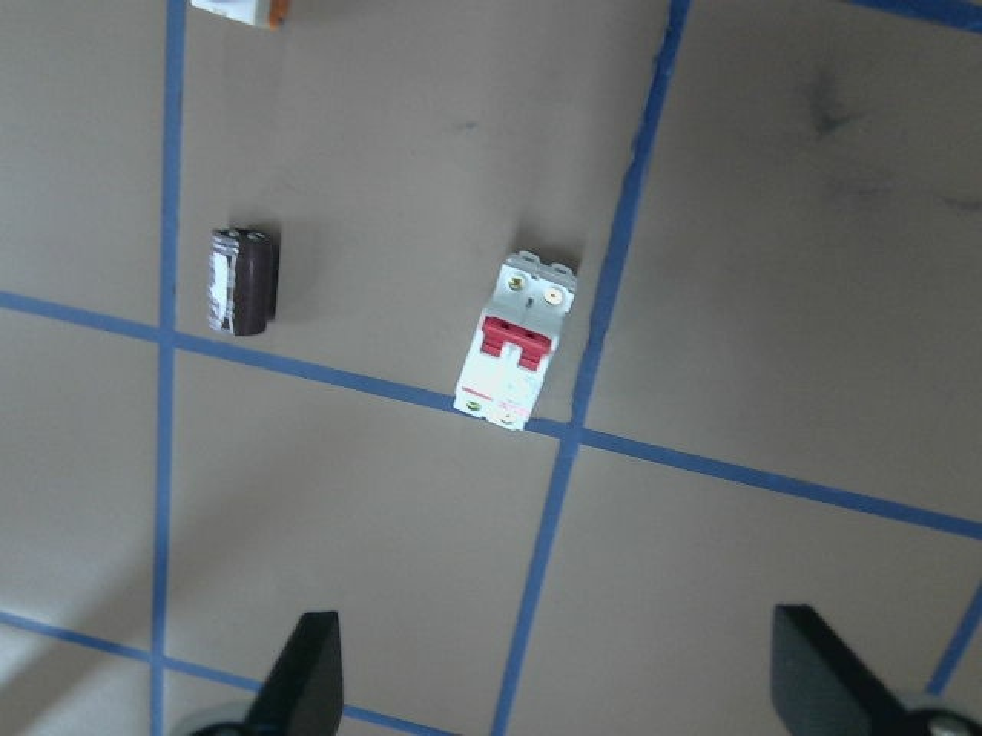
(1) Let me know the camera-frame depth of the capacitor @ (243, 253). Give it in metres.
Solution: 0.356 metres
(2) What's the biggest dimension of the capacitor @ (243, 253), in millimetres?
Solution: 54 millimetres
